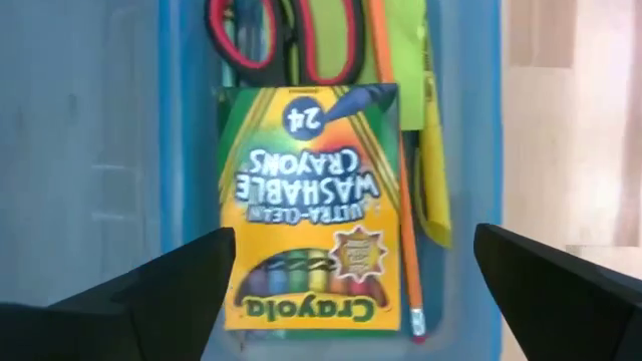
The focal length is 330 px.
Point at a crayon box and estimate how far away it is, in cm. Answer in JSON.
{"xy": [308, 143], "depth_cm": 12.2}
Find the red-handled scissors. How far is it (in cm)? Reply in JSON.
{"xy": [266, 73], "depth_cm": 15.2}
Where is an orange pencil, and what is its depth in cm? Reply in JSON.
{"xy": [384, 68], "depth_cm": 14.6}
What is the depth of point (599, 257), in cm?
18.5
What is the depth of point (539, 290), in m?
0.079
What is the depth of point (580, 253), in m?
0.185
